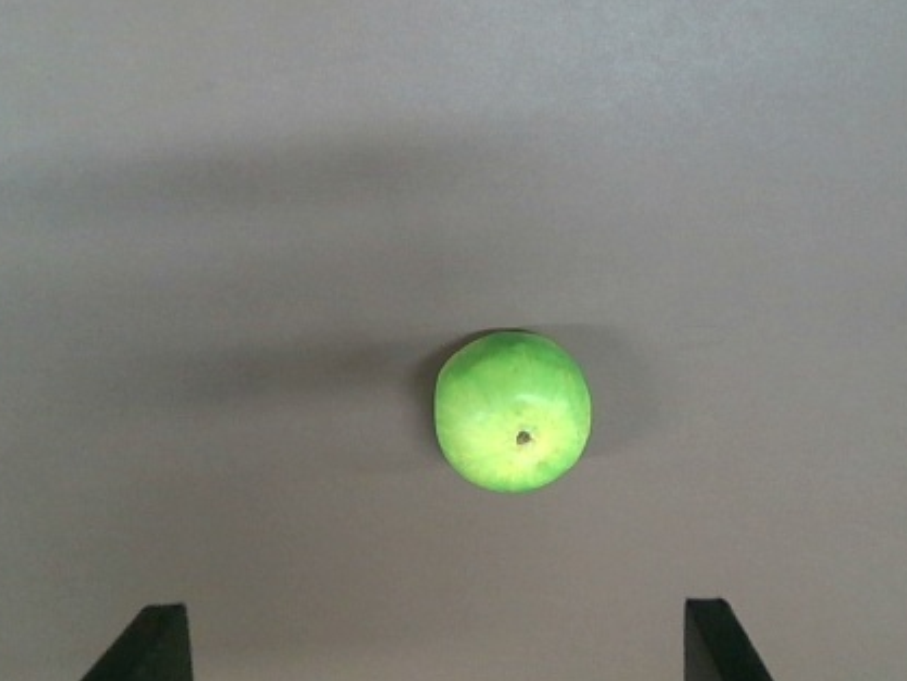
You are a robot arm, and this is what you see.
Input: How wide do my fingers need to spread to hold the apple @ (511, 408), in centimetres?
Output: It measures about 7.7cm.
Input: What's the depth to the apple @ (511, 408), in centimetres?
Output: The apple @ (511, 408) sits about 39.3cm away.
